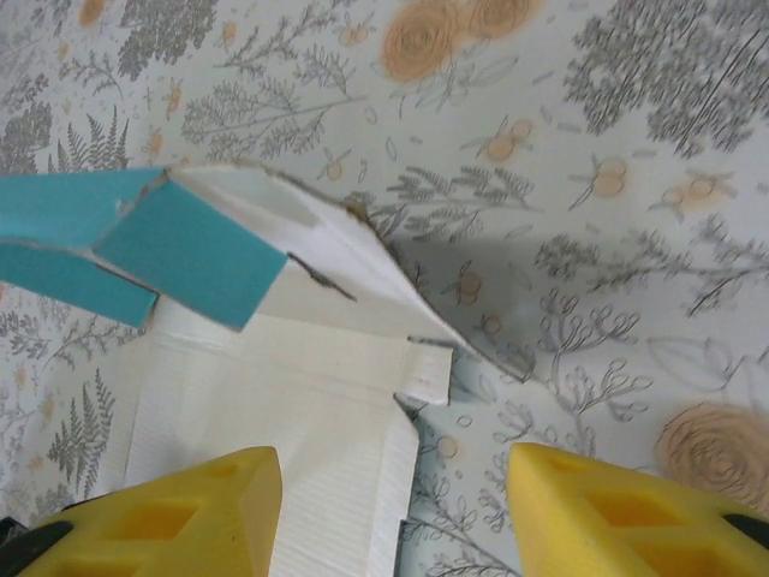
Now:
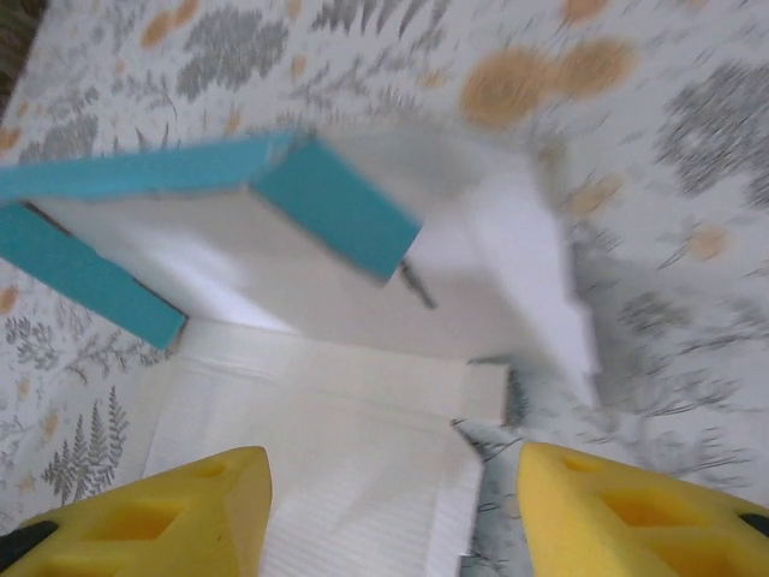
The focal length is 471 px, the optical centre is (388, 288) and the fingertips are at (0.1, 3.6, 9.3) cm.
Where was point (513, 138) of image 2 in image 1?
[433, 87]
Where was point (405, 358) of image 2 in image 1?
[349, 332]
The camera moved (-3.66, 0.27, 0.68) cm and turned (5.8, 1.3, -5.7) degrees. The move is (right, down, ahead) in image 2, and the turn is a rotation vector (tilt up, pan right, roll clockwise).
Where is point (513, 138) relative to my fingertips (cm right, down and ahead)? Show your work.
Same point in image 1: (433, 87)
Lens distortion: small
With the camera's turn undone = (433, 87) rotated by (-5.8, -1.3, 5.7) degrees = (437, 146)
Shift in x = 437 - 513 = -76 px
Pixels from centre = 437 - 388 = 49 px
Depth = (focal length * move right - pixels from centre * move ahead) / shift = (471 * (-3.66) - 49 * 0.68) / (-76) = (-1723.86 - 33.32) / (-76) = -1757.18 / (-76) = 23.1 cm
Right of the camera = (x - centre x) * depth / focal length = (513 - 388) * 23.1 / 471 = 6.1 cm
Down from the camera = (y - centre y) * depth / focal length = (138 - 288) * 23.1 / 471 = -7.4 cm
Offset = (right, down, depth) - fingertips = (6.1, -7.4, 23.1) - (0.1, 3.6, 9.3) = (6.0, -11.0, 13.8) cm
Would the fingertips close on that exact spot? no
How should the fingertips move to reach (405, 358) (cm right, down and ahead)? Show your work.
Same point in image 1: (349, 332)
Lens distortion: small
With the camera's turn undone = (349, 332) rotated by (-5.8, -1.3, 5.7) degrees = (331, 376)
Shift in x = 331 - 405 = -74 px
Pixels from centre = 331 - 388 = -57 px
Depth = (focal length * move right - pixels from centre * move ahead) / shift = (471 * (-3.66) - (-57) * 0.68) / (-74) = (-1723.86 - (-38.76)) / (-74) = -1685.1 / (-74) = 22.8 cm
Right of the camera = (x - centre x) * depth / focal length = (405 - 388) * 22.8 / 471 = 0.8 cm
Down from the camera = (y - centre y) * depth / focal length = (358 - 288) * 22.8 / 471 = 3.4 cm
Offset = (right, down, depth) - fingertips = (0.8, 3.4, 22.8) - (0.1, 3.6, 9.3) = (0.7, -0.2, 13.5) cm
Would the fingertips close on that exact spot? no
